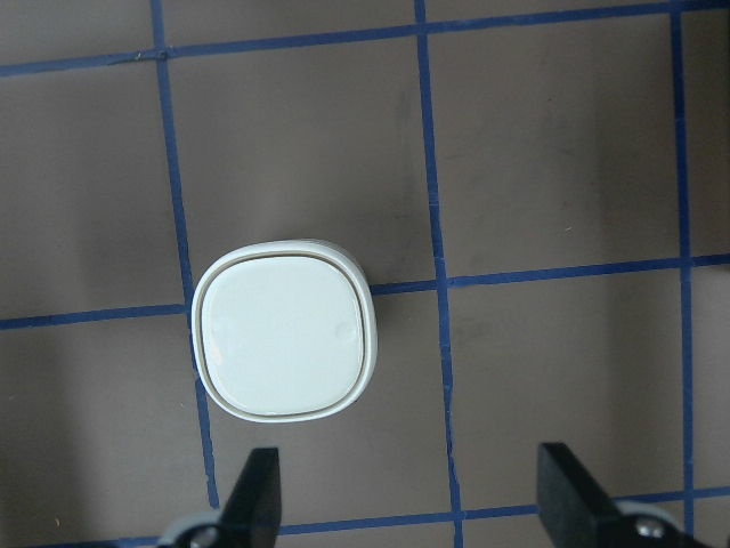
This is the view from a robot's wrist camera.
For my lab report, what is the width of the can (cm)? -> The can: about 13.5 cm.
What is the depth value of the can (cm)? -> It's about 38.8 cm away.
